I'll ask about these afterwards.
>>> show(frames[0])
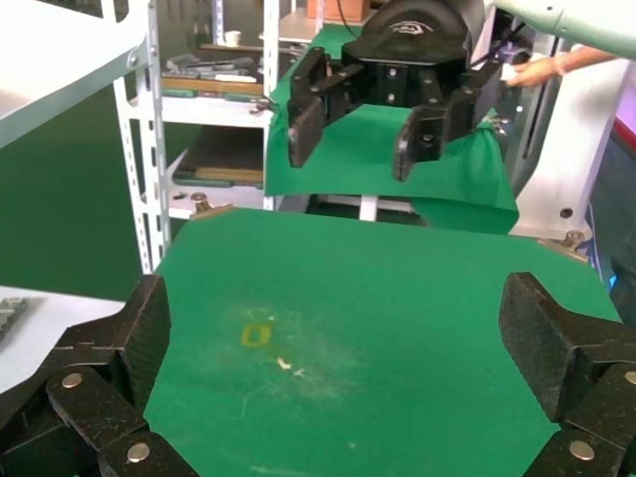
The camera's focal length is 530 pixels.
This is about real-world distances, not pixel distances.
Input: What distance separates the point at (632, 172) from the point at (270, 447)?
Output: ~338.5 centimeters
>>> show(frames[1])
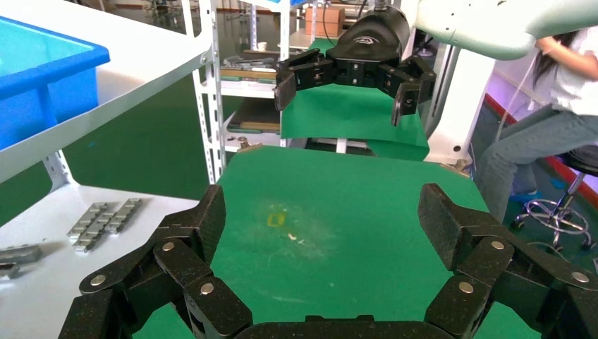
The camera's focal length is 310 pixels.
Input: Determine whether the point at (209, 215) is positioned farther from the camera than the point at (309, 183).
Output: nope
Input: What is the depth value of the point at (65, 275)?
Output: ~56.4 centimeters
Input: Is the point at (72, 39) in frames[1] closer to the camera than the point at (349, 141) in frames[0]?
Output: yep
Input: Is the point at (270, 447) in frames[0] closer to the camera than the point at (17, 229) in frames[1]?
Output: yep
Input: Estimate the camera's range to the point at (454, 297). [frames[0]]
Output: ~66.3 centimeters
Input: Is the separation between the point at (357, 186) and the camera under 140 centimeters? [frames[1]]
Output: yep
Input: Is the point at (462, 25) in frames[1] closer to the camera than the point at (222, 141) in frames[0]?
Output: yep
